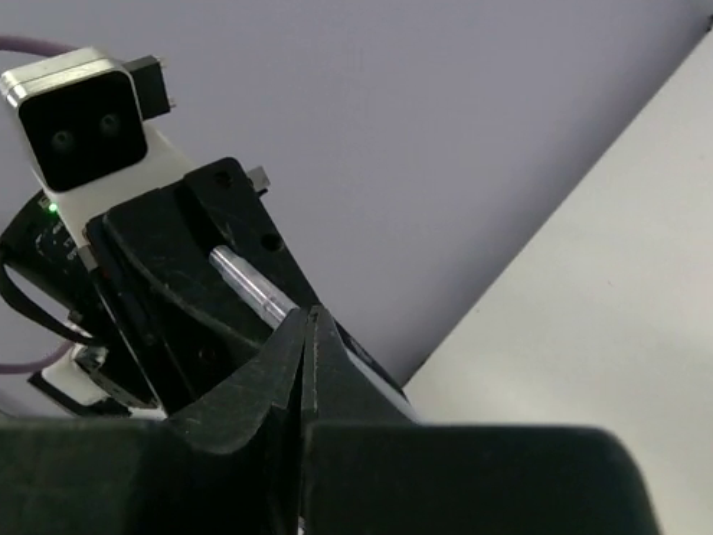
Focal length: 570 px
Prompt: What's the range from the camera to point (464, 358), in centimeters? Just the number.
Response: 65.2

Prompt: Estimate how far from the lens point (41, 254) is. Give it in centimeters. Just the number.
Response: 25.2

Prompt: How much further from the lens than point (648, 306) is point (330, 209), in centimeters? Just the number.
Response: 23.1

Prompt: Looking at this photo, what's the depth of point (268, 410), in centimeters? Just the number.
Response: 8.3

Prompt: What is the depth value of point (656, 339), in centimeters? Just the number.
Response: 46.7

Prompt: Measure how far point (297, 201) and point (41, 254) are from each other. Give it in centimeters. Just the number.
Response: 47.2

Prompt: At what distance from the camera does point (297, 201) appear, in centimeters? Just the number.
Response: 71.3

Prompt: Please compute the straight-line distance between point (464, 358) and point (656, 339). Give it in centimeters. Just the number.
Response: 22.5

